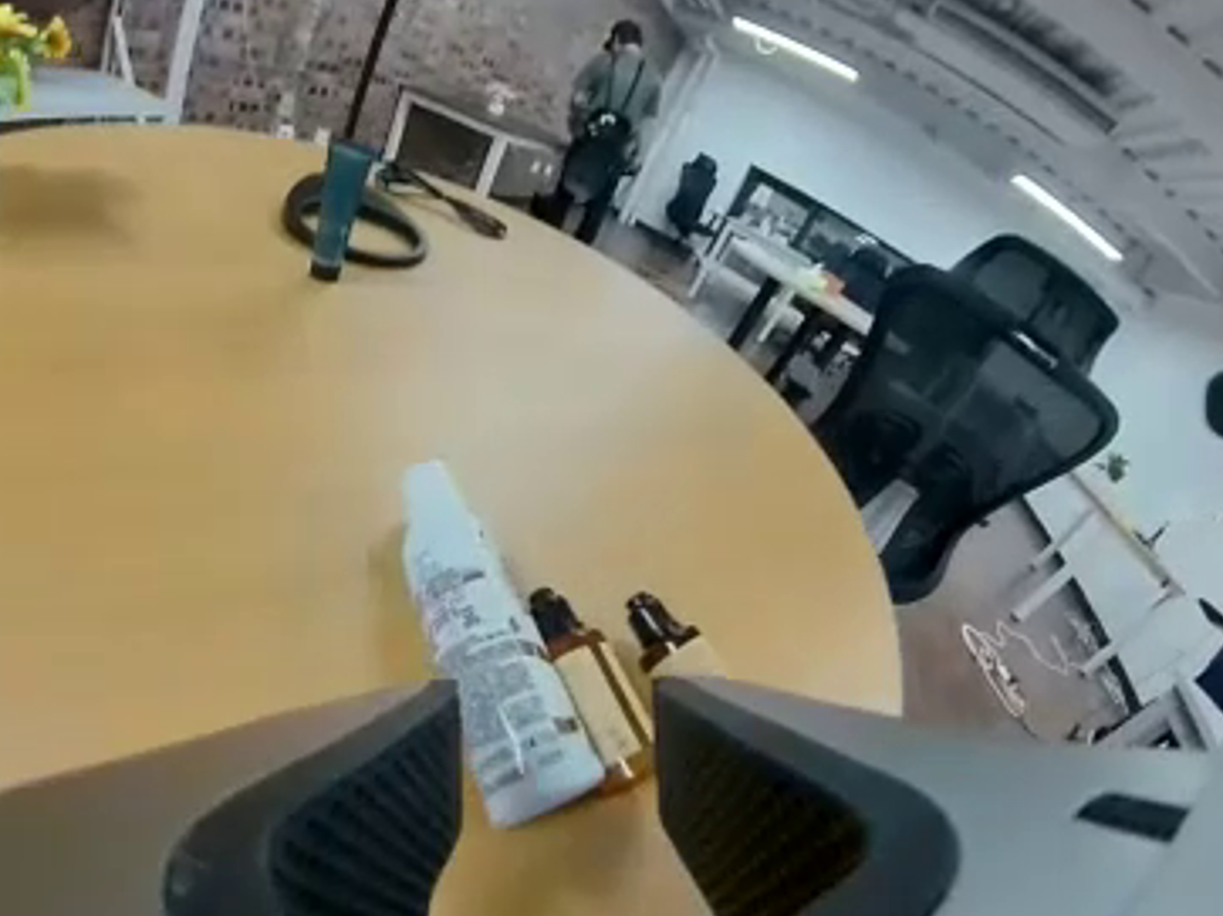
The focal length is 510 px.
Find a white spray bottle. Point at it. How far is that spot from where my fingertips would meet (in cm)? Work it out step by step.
Where the fingertips would meet: at (583, 657), depth ≈ 11.0 cm
White spray bottle: at (488, 670), depth ≈ 15.6 cm
Forward = object depth − fingertip depth = 15.6 − 11.0 = 4.6 cm
Right of the fingertips ≈ -2.8 cm
Down from the fingertips ≈ 2.8 cm
Distance = √(forward² + right² + down²) = √(4.6² + (-2.8)² + 2.8²) = 6.1 cm
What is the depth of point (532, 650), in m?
0.164
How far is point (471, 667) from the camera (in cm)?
15.8
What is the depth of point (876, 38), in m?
3.226
